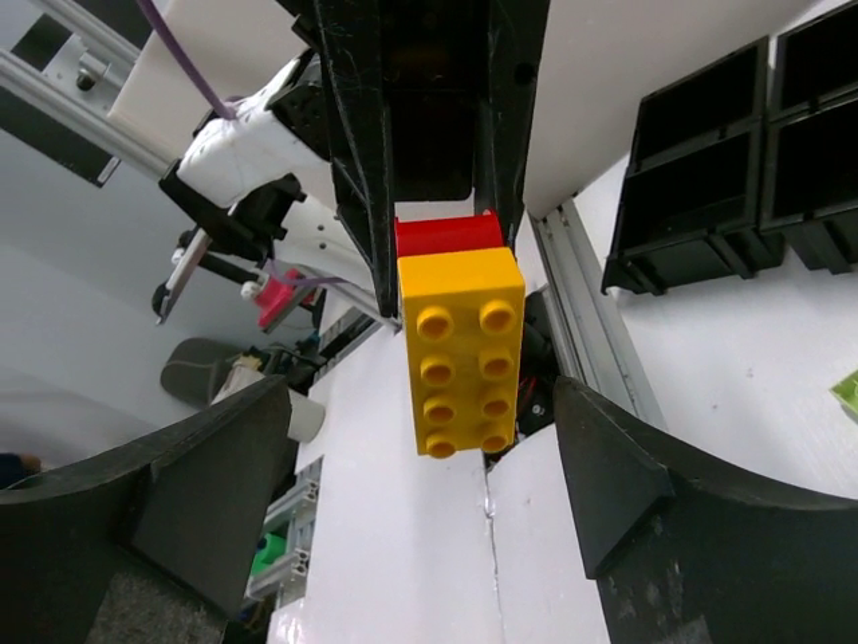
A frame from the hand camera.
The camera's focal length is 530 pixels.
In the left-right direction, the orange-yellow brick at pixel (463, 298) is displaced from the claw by 0.5 inches to the right.
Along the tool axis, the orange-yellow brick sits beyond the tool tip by 0.3 inches.
